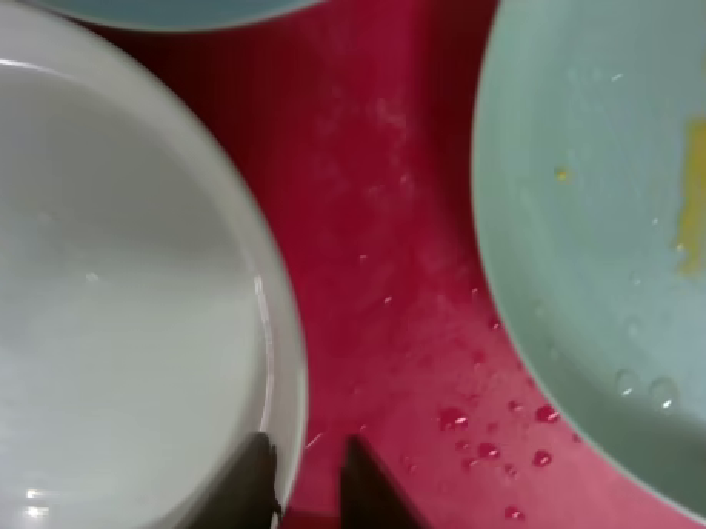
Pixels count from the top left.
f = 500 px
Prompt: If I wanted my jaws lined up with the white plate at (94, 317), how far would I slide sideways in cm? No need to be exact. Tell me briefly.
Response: Probably 6 cm to the left.

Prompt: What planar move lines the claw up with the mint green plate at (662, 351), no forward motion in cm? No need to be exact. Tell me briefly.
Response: 9 cm to the right and 0 cm up.

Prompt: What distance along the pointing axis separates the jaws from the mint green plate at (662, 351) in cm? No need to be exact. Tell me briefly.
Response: Still 3 cm.

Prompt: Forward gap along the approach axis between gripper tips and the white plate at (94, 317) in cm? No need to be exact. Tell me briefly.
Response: That'd be 6 cm.

